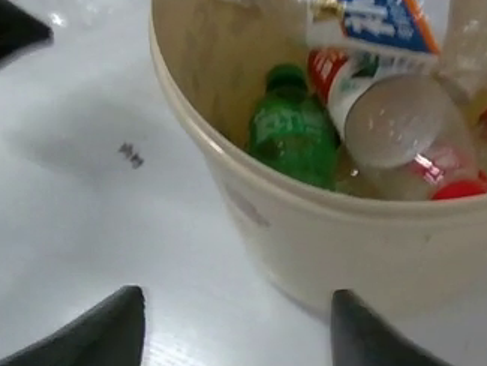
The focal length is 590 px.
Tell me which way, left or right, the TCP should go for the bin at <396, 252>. right
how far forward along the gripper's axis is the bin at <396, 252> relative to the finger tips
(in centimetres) about 7.9 centimeters
